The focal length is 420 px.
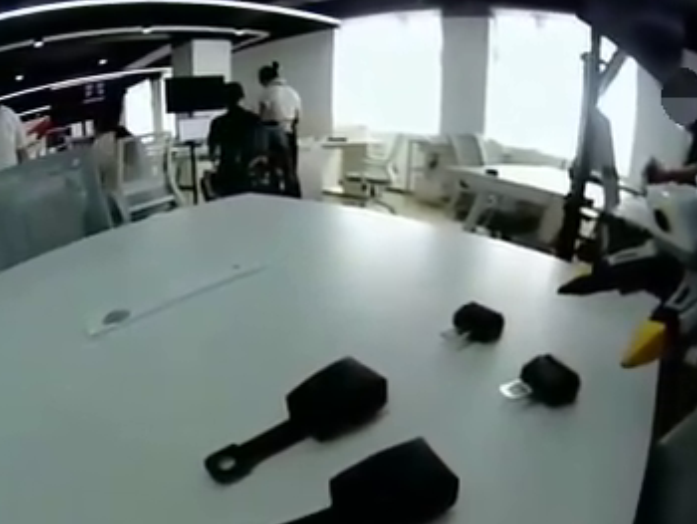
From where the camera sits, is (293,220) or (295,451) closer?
(295,451)

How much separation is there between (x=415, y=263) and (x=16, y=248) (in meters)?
0.953

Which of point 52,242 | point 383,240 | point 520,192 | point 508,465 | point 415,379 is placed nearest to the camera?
point 508,465

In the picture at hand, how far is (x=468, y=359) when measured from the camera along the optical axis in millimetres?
419

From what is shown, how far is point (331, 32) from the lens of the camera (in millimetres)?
5231

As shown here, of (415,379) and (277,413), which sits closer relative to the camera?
(277,413)

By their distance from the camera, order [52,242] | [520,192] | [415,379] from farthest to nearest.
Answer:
[520,192] > [52,242] > [415,379]

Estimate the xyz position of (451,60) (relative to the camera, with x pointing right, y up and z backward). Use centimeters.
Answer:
(116.3, 238.1, -442.0)

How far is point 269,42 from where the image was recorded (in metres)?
5.853

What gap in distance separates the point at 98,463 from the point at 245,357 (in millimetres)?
186

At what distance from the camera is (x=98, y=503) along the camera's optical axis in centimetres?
22.8

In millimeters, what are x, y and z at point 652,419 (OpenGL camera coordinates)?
(309, -134, -324)

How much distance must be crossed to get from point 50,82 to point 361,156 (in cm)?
507.6

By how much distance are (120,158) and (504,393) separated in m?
2.803

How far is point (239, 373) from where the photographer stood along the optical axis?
389mm

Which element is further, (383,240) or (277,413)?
(383,240)

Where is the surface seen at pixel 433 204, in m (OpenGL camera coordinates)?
(0.885, 0.632, -4.409)

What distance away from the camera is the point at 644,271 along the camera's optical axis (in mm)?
348

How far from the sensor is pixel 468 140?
2.631 m

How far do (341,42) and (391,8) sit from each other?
85.5 centimetres

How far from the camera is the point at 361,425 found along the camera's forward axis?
1.060 feet

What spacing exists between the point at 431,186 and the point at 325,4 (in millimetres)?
2919

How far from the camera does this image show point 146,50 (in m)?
5.556
